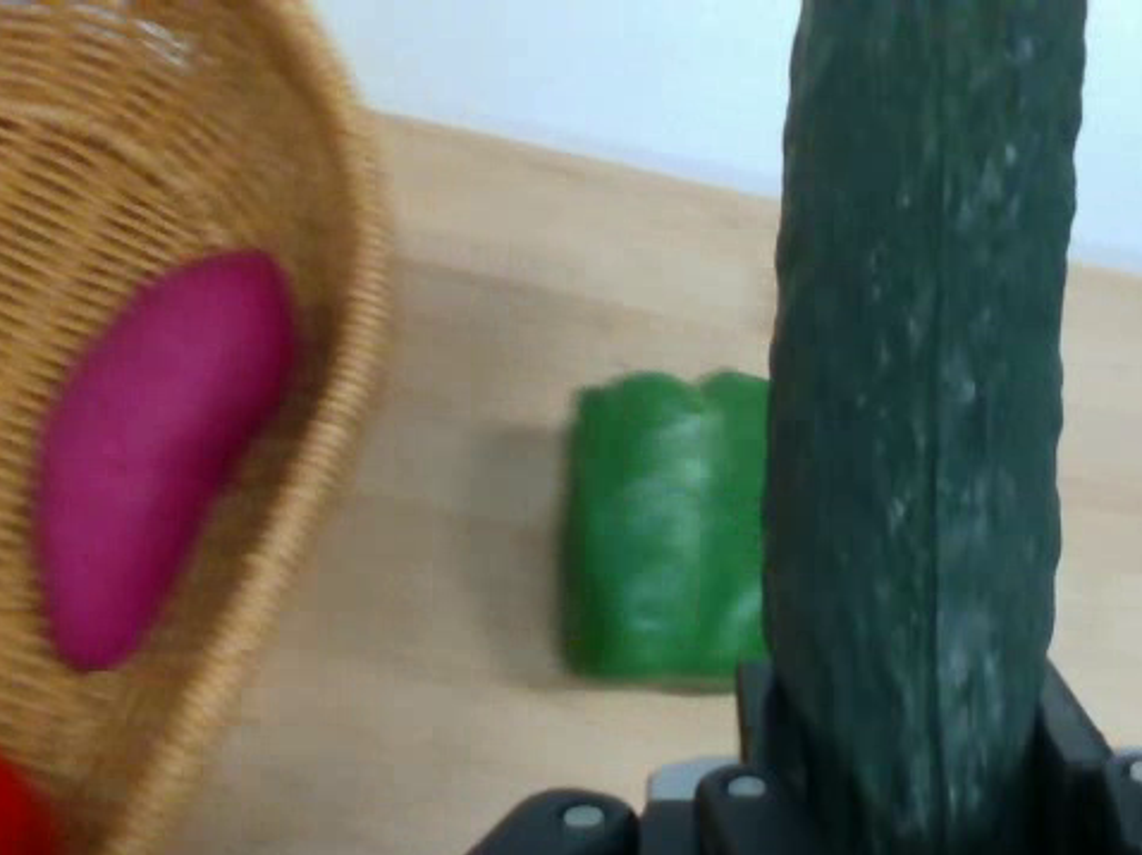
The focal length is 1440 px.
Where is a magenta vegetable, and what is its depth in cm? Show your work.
Position in the image: (151, 454)
Edges: (46, 612), (256, 251)
Size in the image = sqrt((256 - 46)**2 + (612 - 251)**2) = 418 px
True size ~ 10.8 cm
Depth = focal length * true size / size in the image = 1440 * 10.8 / 418 = 37.2 cm
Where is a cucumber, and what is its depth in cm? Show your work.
Position in the image: (930, 404)
Edges: (768, 468), (1054, 480)
Size in the image = sqrt((1054 - 768)**2 + (480 - 468)**2) = 286 px
True size ~ 3.3 cm
Depth = focal length * true size / size in the image = 1440 * 3.3 / 286 = 16.6 cm
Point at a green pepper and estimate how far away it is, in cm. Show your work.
Position in the image: (665, 531)
Edges: (658, 684), (664, 373)
Size in the image = sqrt((664 - 658)**2 + (684 - 373)**2) = 311 px
True size ~ 7.8 cm
Depth = focal length * true size / size in the image = 1440 * 7.8 / 311 = 36.1 cm
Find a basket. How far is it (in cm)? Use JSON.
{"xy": [256, 144], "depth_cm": 41.2}
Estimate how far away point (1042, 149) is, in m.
0.164
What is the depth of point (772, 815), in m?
0.141
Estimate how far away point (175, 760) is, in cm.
31.7
